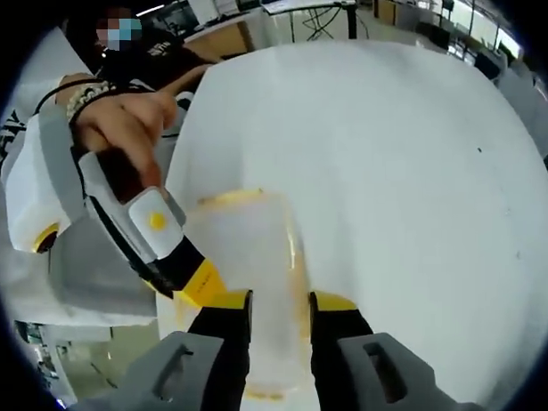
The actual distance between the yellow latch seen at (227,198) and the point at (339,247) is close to 0.155 meters.
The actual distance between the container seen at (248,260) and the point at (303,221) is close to 0.077 meters.
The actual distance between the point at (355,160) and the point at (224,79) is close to 0.402 meters.
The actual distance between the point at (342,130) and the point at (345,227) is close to 0.146 meters.
